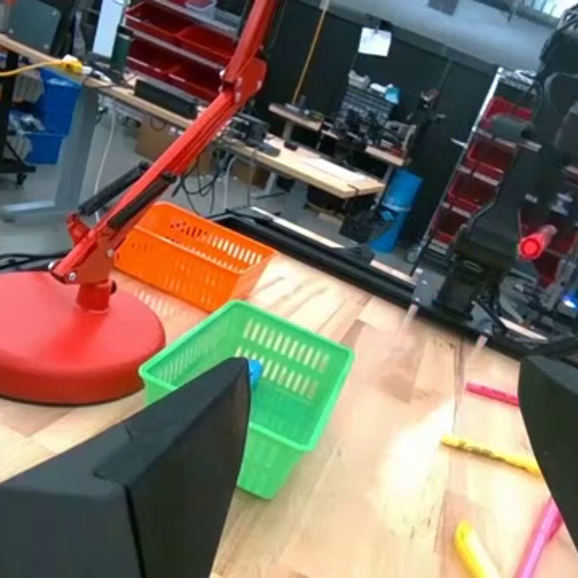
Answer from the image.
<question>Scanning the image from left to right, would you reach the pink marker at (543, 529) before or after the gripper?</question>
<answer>after</answer>
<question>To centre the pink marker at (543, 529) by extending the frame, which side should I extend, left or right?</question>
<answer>right</answer>
